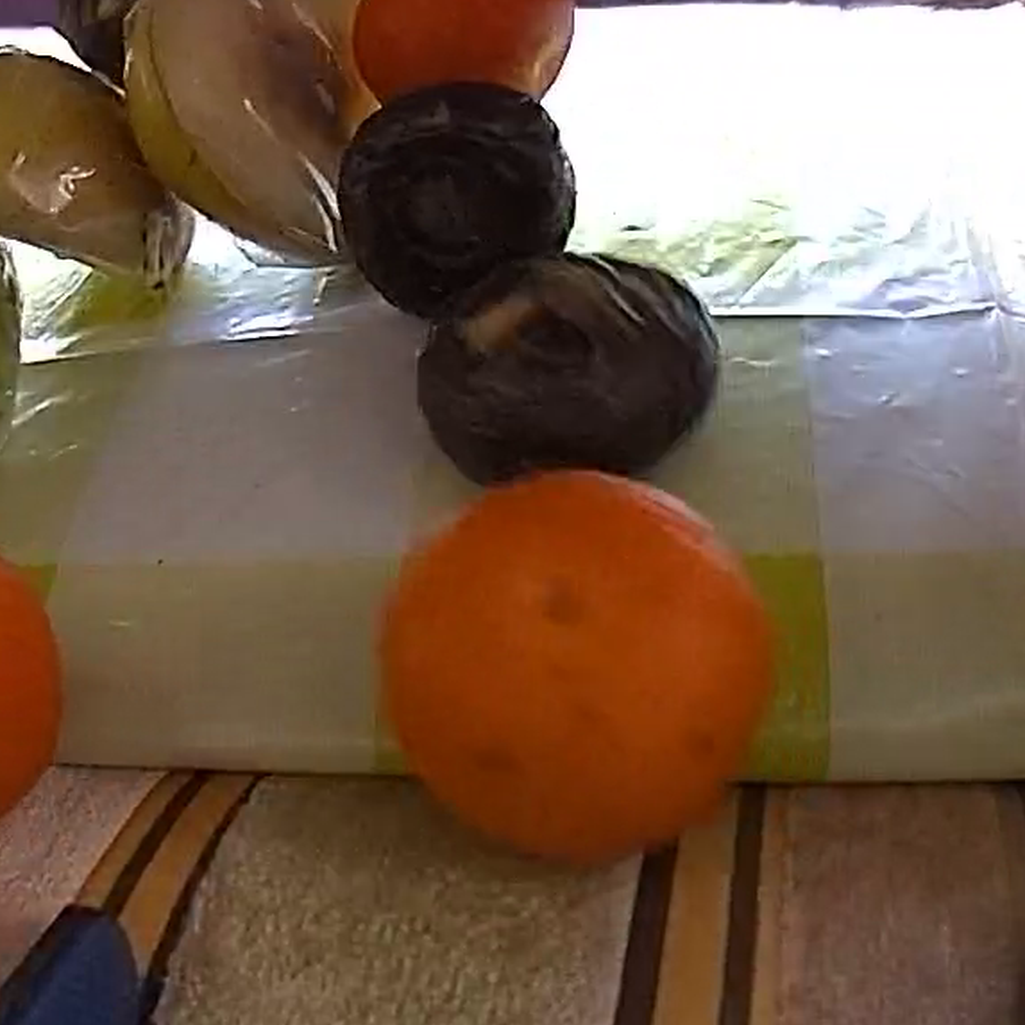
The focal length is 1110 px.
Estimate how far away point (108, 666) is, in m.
0.146
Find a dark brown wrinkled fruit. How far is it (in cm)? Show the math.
Position in the image: (575, 356)
Edge pixels: (417, 374), (719, 358)
Size in the image = sqrt((719 - 417)^2 + (374 - 358)^2) = 302 px
Actual size: about 4.1 cm
Depth = focal length * actual size / size in the image = 1110 * 4.1 / 302 = 15.1 cm
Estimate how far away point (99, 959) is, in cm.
9.9
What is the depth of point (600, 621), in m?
0.107
